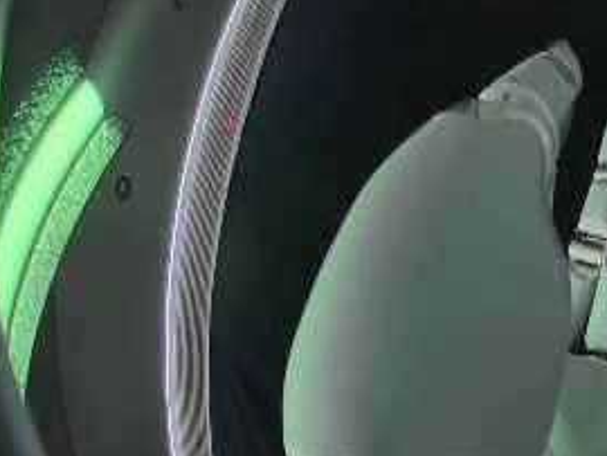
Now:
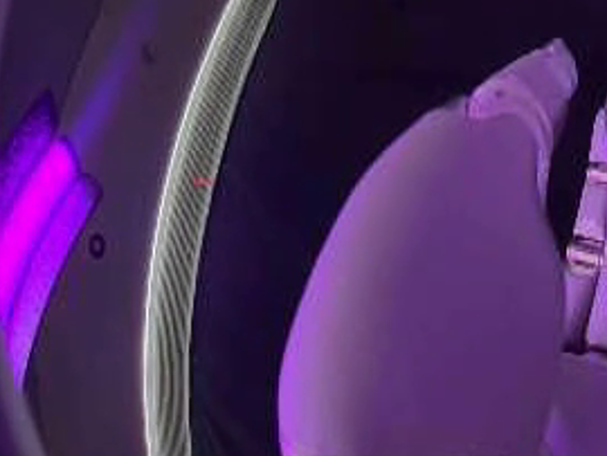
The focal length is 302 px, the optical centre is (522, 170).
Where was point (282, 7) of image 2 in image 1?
out of view
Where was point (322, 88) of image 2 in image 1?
[354, 37]
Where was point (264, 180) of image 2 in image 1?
[293, 127]
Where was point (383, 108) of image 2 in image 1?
[415, 58]
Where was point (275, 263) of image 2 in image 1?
[302, 208]
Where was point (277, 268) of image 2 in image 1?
[304, 213]
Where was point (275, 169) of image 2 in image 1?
[305, 116]
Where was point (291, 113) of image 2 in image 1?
[322, 61]
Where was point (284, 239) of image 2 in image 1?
[312, 184]
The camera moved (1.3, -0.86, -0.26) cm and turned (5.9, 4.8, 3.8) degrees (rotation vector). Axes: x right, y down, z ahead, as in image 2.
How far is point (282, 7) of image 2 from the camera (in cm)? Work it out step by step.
Match in image 1: out of view, so can't triangulate
Depth ≈ 117.5 cm
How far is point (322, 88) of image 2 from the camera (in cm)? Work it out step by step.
Match in image 1: (354, 37)
Lens distortion: too large to triangulate
Depth ≈ 89.7 cm
